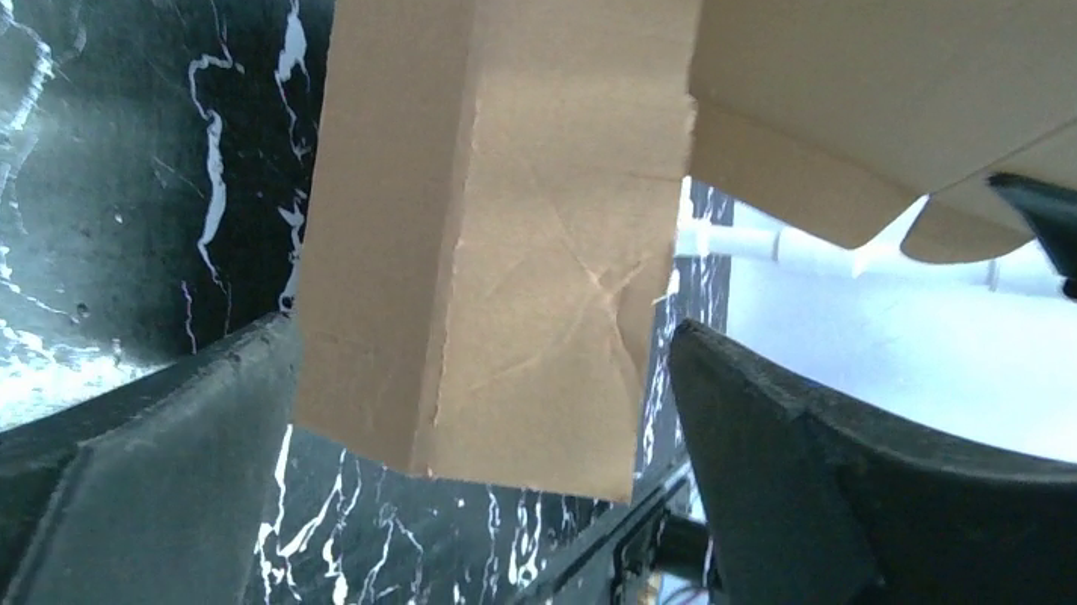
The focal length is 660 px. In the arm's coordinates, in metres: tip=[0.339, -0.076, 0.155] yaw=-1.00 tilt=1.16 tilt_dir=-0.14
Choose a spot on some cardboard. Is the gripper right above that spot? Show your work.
Cardboard: at (506, 138)
Where the gripper would land: (150, 273)
Gap right in the image ≈ 0.029 m
Gap up in the image ≈ 0.045 m
Image right, in the arm's axes = (cos(yaw), sin(yaw)) = (cos(-1.00), sin(-1.00)) = (0.540, -0.841)
Image up, in the arm's axes = (-sin(yaw), cos(yaw)) = (0.841, 0.540)
Move = gap right × image right + gap up × image up = 0.029 × (0.540, -0.841) + 0.045 × (0.841, 0.540) = (0.054, 0.000) m
New position = tip + move = (0.339, -0.076) + (0.054, 0.000) = (0.393, -0.076) m
Distance to move = √(0.054² + 0.000²) = 0.054 m
Lined up (within 0.02 m)? 0.054 ≥ 0.02, so no
